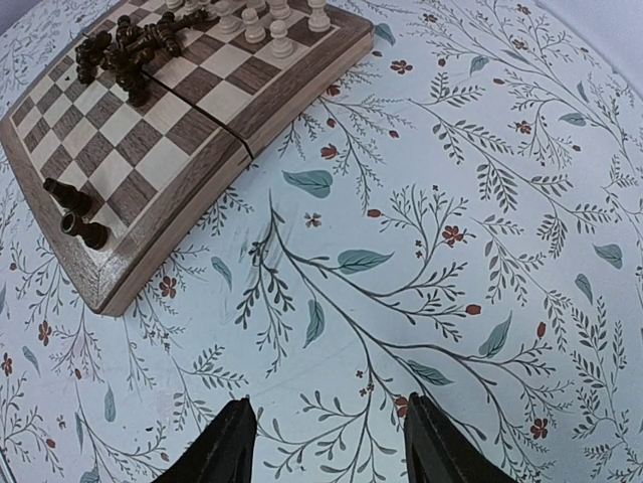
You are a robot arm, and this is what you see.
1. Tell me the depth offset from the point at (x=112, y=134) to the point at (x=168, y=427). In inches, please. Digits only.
-1.5
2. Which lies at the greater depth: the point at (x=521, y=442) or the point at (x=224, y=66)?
point at (x=224, y=66)
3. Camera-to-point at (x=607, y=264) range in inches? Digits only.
7.4
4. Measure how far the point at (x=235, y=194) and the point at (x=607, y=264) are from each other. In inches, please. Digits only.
10.6
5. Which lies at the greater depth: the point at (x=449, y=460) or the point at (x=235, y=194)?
point at (x=235, y=194)
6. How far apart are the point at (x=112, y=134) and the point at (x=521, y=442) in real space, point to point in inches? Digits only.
13.7
